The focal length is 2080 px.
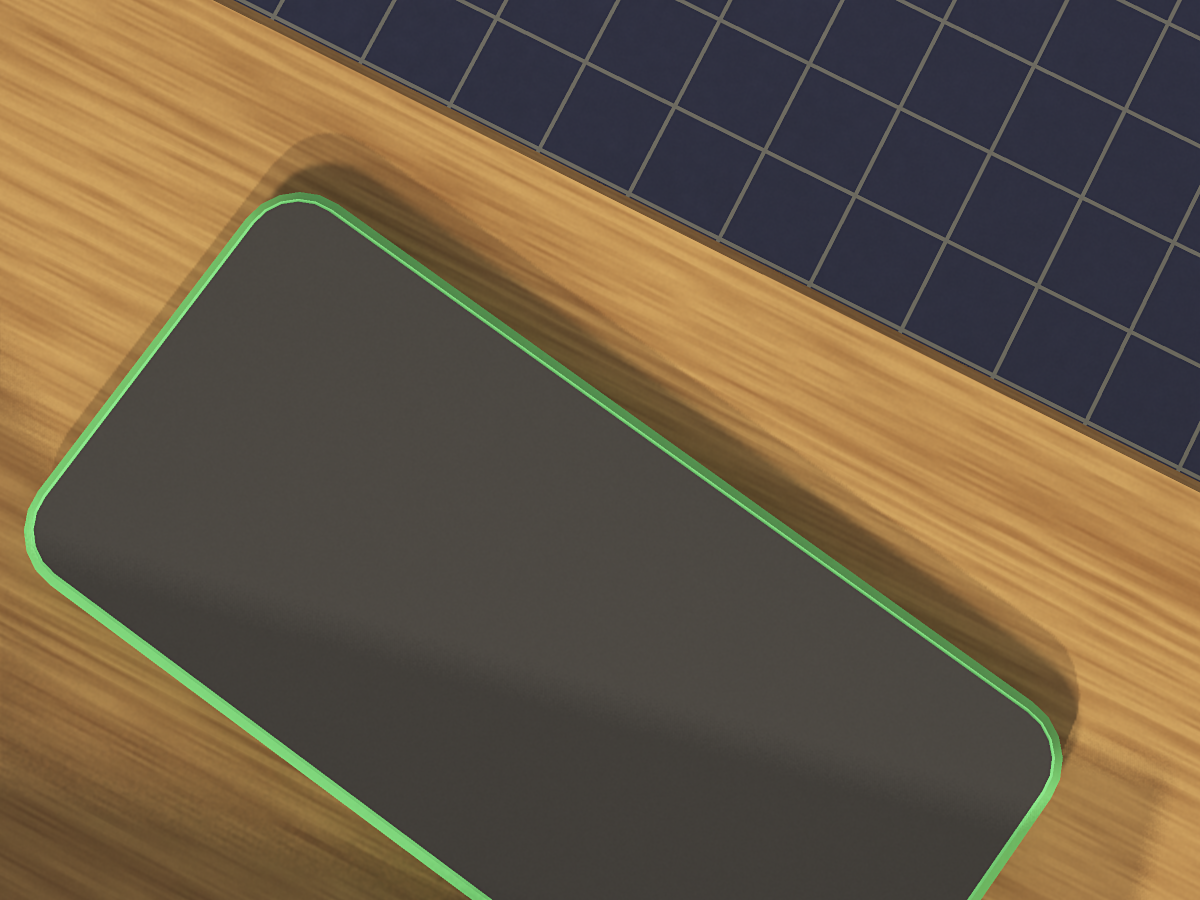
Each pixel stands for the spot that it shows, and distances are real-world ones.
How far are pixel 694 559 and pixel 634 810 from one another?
1.57 inches

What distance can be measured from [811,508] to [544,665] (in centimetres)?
5.0

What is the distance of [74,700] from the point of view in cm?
33.3

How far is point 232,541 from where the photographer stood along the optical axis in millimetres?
328

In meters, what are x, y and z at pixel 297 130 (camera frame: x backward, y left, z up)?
(-0.345, 0.050, 0.053)

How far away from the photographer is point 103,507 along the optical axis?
329 millimetres

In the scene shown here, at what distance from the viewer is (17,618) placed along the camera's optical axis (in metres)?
0.335

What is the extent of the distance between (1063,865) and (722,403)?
0.298ft

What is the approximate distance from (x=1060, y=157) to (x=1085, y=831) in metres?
0.838

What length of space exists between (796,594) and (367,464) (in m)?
0.071

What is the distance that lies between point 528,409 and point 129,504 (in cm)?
6.5

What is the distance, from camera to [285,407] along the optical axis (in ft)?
1.085

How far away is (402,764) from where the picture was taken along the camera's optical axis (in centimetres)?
32.3

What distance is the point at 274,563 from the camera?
0.328 meters

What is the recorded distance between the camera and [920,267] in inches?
43.81

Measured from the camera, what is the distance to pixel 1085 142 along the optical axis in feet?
3.677

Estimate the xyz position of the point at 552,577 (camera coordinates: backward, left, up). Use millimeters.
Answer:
(-327, 7, -20)

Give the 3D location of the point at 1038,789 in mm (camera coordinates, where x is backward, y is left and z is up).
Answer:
(-322, -68, -52)
